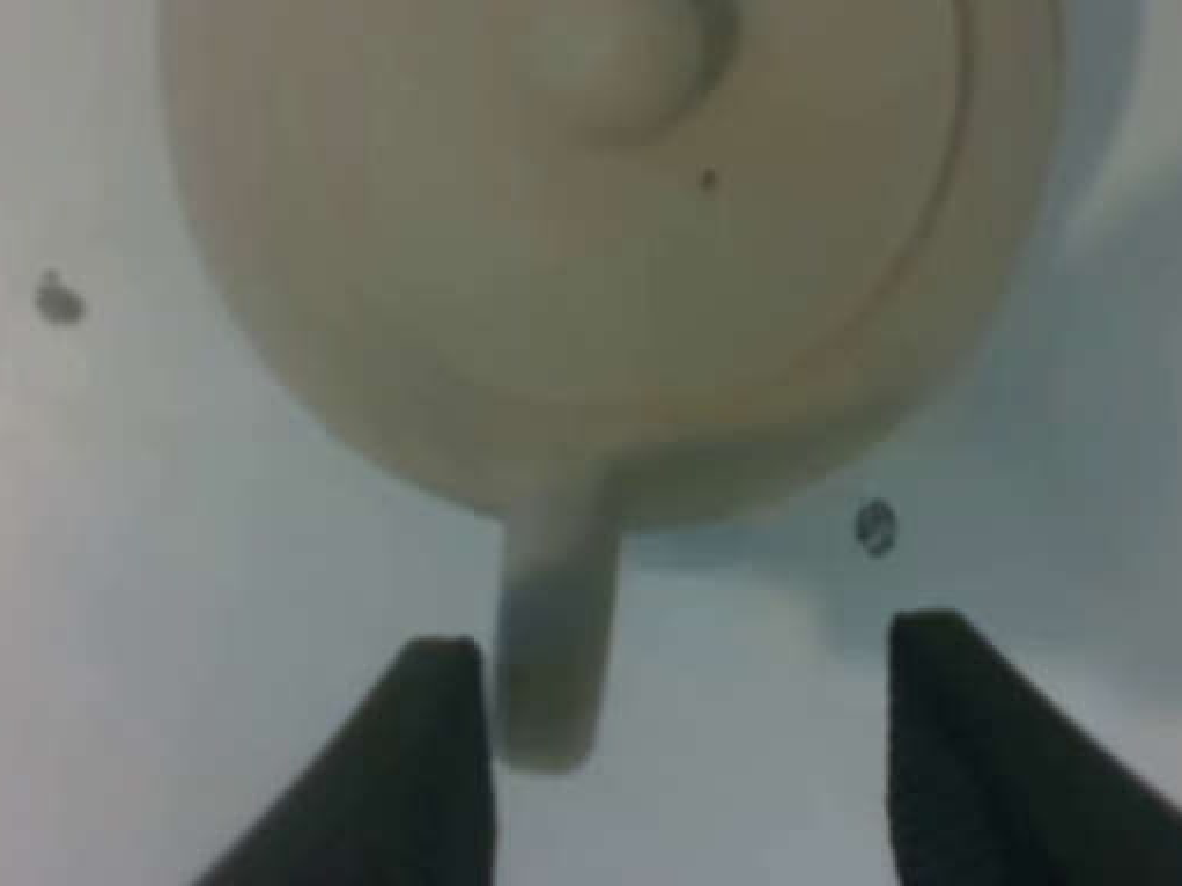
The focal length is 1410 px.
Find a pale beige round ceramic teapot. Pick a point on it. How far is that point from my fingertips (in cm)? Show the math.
Where the fingertips would meet: pixel (656, 683), depth ≈ 12.0 cm
Pale beige round ceramic teapot: pixel (614, 109), depth ≈ 17.4 cm
Ahead = object depth - fingertip depth = 17.4 - 12.0 = 5.4 cm
Right of the fingertips ≈ -0.4 cm
Down from the fingertips ≈ -5.7 cm
Distance = √(ahead² + right² + down²) = √(5.4² + (-0.4)² + (-5.7)²) = 7.9 cm
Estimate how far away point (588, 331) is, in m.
0.179
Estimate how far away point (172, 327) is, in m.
0.188
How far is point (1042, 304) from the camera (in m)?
0.192
